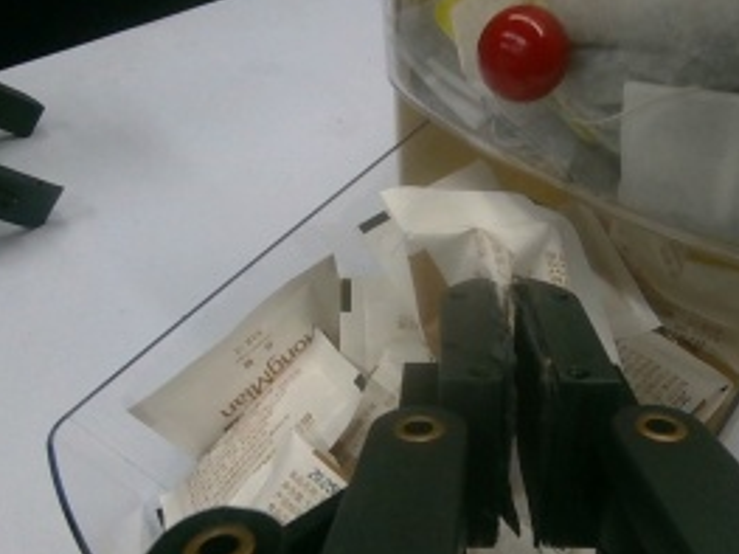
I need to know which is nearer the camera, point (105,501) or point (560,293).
point (560,293)
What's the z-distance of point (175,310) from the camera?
260mm
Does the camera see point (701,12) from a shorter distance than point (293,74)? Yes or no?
yes
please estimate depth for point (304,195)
311mm
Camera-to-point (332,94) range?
383mm
